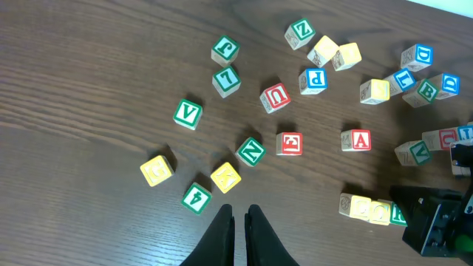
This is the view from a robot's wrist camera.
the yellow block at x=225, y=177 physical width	3.1 cm
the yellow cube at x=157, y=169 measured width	3.4 cm
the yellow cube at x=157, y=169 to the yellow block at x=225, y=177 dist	8.8 cm
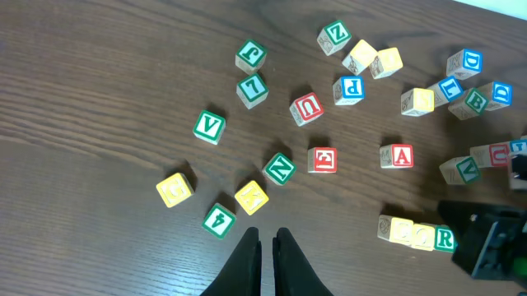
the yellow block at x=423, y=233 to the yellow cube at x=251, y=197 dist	22.2 cm
